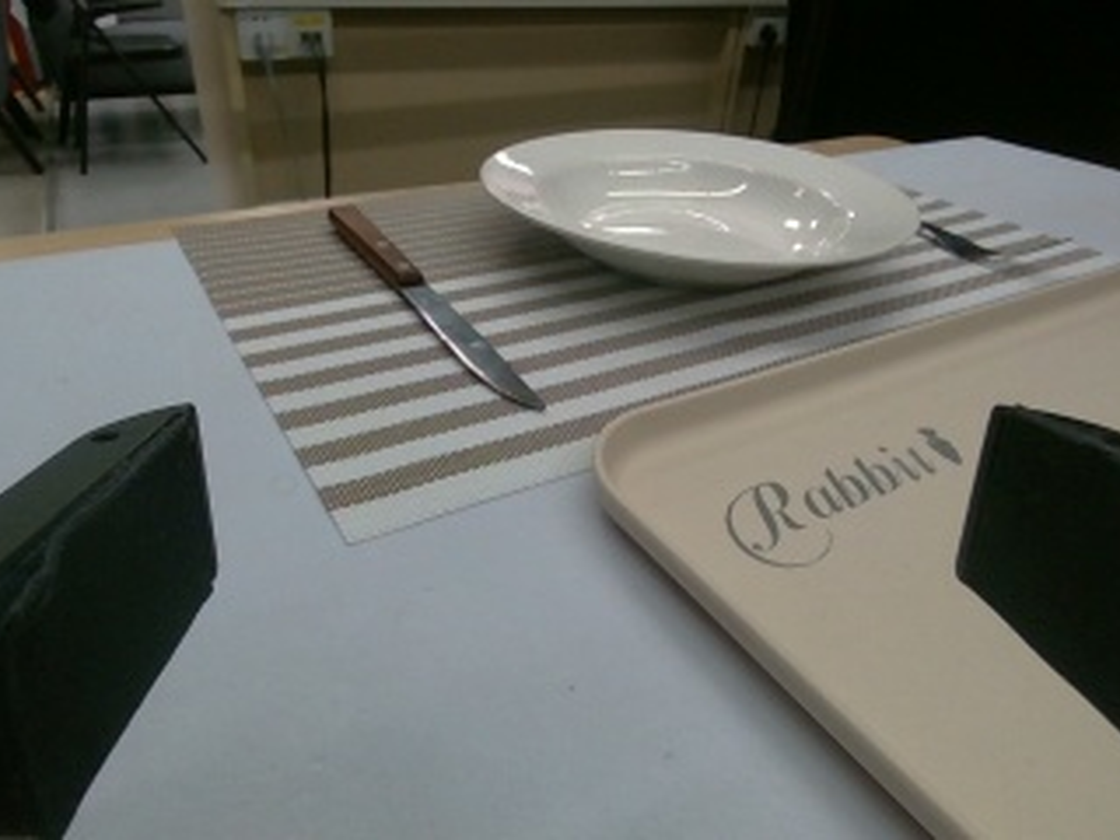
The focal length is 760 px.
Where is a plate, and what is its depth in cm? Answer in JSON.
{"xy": [698, 197], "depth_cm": 44.0}
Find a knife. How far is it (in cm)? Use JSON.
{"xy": [439, 306], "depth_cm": 32.4}
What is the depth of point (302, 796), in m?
0.15
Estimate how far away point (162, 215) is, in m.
2.51
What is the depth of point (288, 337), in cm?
30.2
